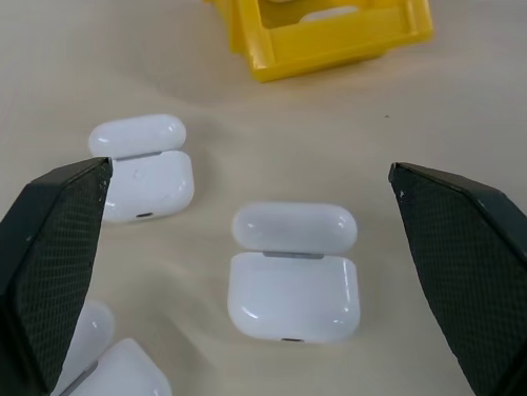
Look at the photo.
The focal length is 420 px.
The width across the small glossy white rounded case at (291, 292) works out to 50 mm.
